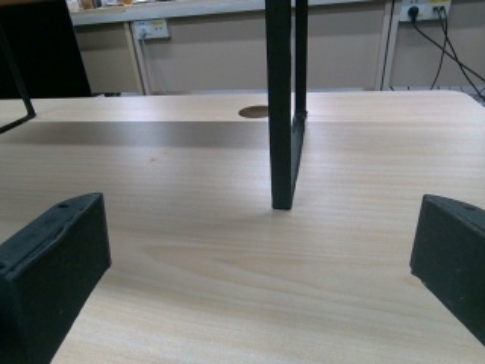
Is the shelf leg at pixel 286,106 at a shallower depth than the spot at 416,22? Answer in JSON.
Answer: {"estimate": true}
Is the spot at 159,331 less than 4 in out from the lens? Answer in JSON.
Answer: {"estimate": false}
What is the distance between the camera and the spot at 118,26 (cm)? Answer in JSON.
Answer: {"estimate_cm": 163.2}
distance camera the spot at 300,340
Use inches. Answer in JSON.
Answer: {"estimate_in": 7.0}
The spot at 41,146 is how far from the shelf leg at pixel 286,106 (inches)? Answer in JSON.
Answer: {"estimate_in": 15.8}
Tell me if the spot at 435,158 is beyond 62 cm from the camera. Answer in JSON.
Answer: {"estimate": false}
